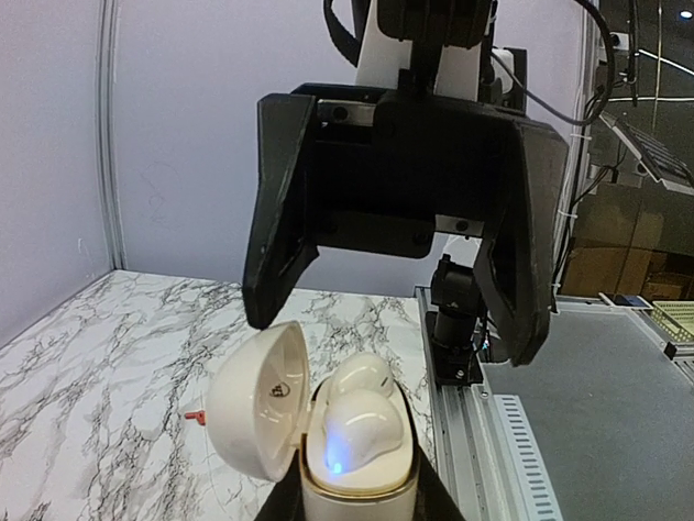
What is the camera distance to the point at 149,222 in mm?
792

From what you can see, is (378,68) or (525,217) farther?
(378,68)

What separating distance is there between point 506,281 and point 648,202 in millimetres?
3005

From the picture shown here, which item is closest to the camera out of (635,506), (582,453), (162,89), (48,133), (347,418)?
(347,418)

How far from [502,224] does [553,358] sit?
1.710ft

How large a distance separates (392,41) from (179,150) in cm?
72.2

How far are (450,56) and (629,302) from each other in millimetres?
899

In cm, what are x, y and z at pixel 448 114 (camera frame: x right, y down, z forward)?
(3.6, -5.2, 12.1)

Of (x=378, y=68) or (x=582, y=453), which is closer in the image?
(x=378, y=68)

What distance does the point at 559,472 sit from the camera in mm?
322

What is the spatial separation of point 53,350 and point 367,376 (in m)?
0.633

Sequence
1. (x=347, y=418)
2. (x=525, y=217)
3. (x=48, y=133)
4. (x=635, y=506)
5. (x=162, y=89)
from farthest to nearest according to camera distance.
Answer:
(x=162, y=89) > (x=48, y=133) > (x=635, y=506) > (x=525, y=217) > (x=347, y=418)

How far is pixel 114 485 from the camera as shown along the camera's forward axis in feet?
0.918

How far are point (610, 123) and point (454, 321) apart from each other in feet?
1.548

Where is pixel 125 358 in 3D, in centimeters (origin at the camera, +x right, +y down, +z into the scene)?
(-33.3, 14.6, 47.8)

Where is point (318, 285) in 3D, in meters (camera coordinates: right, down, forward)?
(-0.061, 0.052, 0.787)

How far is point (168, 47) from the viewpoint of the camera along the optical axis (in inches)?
25.45

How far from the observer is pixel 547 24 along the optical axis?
1.787ft

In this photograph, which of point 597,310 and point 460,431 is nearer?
point 460,431

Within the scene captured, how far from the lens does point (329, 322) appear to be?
620mm

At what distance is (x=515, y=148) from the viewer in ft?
0.377

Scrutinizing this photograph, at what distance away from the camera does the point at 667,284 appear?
231.2cm

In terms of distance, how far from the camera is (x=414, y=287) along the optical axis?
2.516 ft
